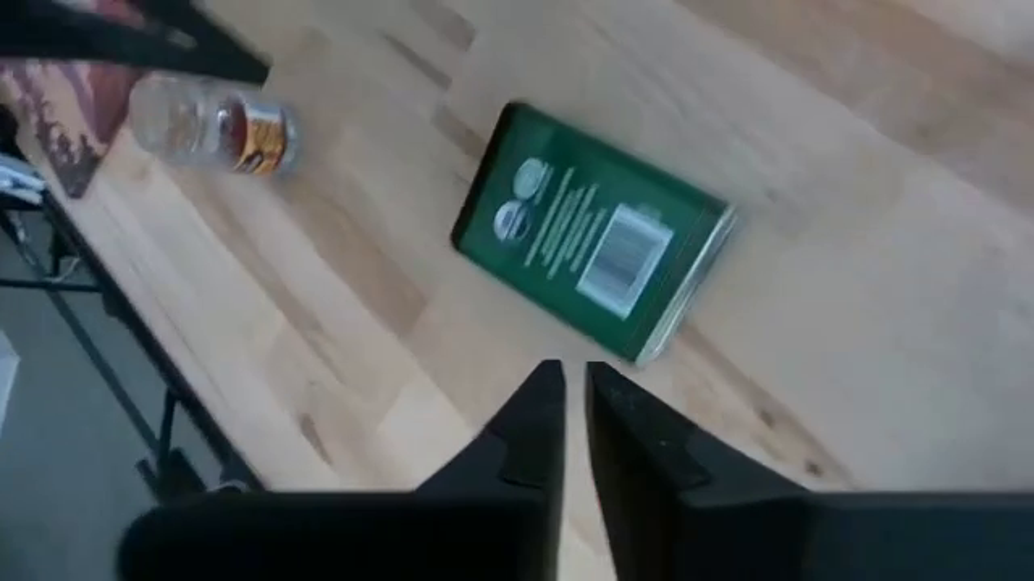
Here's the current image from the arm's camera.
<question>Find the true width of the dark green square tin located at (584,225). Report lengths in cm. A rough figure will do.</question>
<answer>around 5 cm</answer>
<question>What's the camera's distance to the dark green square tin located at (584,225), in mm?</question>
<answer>around 163 mm</answer>
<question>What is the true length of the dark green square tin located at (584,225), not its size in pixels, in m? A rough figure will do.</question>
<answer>around 0.08 m</answer>
